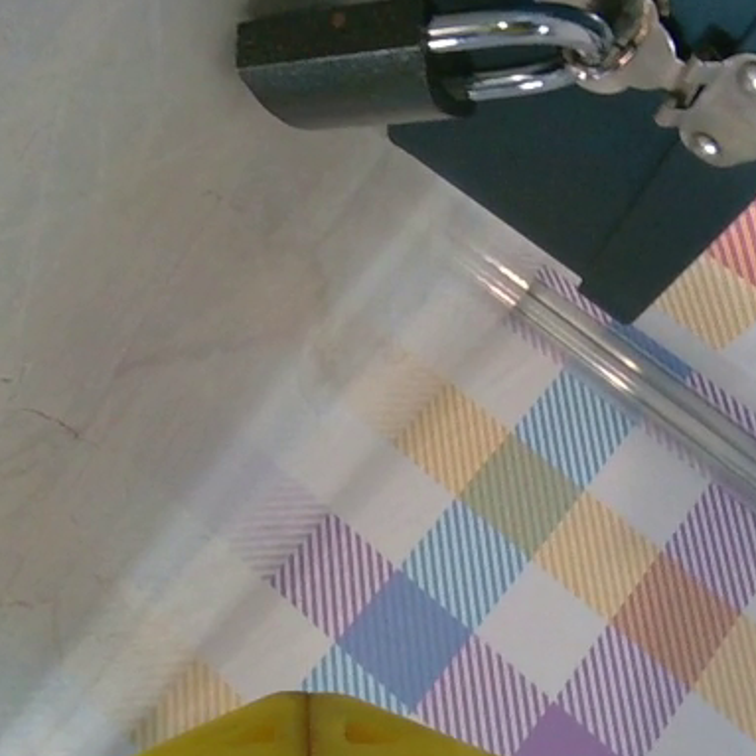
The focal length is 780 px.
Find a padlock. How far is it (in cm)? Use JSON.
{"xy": [362, 64], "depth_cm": 10.7}
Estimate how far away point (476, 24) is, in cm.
10.1
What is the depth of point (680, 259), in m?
0.14
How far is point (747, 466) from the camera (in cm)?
72.4
